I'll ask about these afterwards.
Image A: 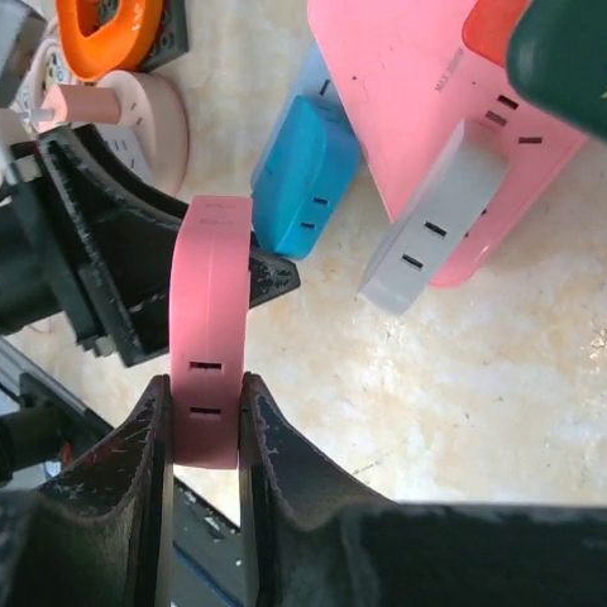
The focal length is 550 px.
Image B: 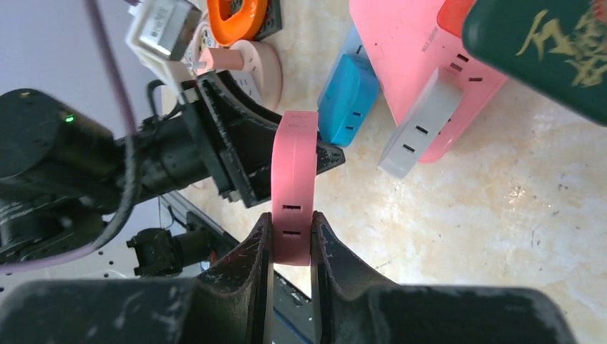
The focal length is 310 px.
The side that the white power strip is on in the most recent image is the right.
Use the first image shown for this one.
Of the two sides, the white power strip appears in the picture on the right.
